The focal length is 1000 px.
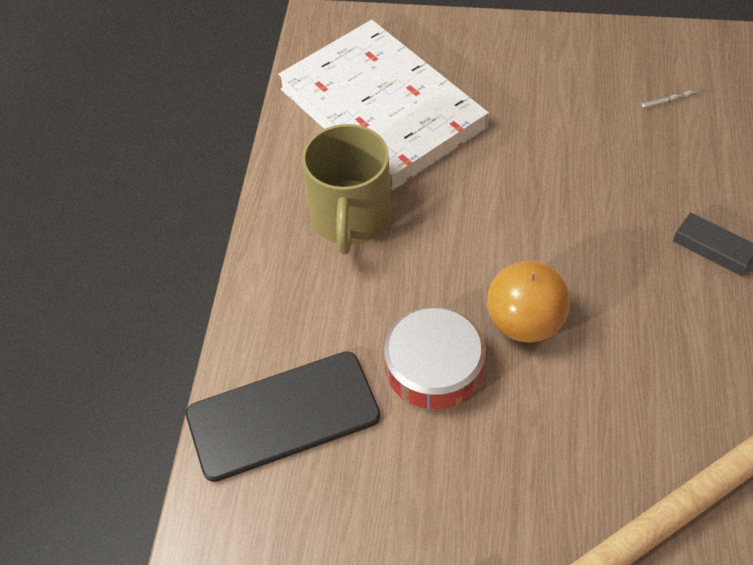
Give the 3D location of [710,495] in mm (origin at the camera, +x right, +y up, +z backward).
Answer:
(255, -163, -760)

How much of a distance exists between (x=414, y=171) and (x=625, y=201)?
0.674 feet

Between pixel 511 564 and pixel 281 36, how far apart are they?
633 mm

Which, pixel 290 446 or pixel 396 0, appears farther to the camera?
pixel 396 0

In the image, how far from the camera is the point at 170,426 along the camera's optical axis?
1666 mm

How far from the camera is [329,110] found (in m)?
1.01

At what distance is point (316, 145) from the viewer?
0.92 meters

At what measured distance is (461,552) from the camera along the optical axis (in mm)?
765

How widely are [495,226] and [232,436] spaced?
0.32m

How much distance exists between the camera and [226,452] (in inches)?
31.93

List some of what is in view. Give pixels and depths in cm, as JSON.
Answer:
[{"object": "phone", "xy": [281, 416], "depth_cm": 82.8}, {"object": "book", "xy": [385, 98], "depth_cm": 101.2}]

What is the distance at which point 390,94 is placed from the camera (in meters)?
1.01

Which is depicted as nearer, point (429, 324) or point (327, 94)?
point (429, 324)

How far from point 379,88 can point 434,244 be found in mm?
192

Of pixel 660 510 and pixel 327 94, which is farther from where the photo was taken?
pixel 327 94

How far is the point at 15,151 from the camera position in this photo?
2.03m

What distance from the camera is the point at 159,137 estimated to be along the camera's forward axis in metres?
2.04

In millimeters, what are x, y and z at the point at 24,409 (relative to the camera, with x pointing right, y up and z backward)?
(-599, -216, -1694)
